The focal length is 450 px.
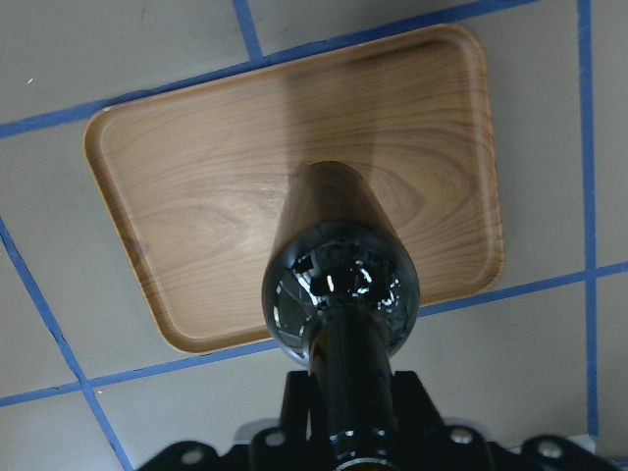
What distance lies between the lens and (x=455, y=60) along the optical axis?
0.34 meters

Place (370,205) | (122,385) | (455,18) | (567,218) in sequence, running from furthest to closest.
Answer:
(122,385) → (567,218) → (455,18) → (370,205)

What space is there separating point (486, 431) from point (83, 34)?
1.682 feet

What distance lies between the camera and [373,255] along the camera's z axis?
18.6 cm

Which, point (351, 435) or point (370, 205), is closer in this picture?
point (351, 435)

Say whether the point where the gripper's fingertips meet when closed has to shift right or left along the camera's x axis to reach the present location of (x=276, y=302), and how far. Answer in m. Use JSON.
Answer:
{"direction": "left", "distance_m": 0.029}

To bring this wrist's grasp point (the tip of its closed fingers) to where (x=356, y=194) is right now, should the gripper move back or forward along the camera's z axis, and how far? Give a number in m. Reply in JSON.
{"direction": "forward", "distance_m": 0.093}

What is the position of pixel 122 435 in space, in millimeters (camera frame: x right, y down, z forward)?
(-198, 201, 461)

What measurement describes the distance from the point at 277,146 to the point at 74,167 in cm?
16.2

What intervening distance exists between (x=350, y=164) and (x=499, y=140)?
12.1 cm

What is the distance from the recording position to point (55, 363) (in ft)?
1.40

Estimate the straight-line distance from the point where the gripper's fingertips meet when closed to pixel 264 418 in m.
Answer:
0.33

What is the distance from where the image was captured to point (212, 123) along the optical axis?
1.152 feet

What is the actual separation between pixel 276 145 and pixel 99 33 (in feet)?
0.49

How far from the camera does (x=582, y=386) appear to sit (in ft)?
1.50

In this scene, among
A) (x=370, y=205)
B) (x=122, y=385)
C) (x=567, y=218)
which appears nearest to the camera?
(x=370, y=205)

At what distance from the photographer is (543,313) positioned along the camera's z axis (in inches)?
16.74

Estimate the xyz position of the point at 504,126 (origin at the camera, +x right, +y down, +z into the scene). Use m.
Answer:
(0.149, -0.088, 0.361)

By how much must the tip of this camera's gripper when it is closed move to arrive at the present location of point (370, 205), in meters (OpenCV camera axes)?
(0.016, -0.074, 0.081)

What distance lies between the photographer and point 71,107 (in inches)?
13.56

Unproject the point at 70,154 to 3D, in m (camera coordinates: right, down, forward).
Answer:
(-0.193, -0.065, 0.357)

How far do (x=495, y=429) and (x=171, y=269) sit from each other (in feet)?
1.20

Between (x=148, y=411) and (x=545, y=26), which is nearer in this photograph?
(x=545, y=26)

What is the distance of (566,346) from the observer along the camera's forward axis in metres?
0.44

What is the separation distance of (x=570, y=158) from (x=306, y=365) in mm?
305

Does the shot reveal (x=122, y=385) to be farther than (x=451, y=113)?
Yes

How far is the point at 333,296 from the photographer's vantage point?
0.582 ft
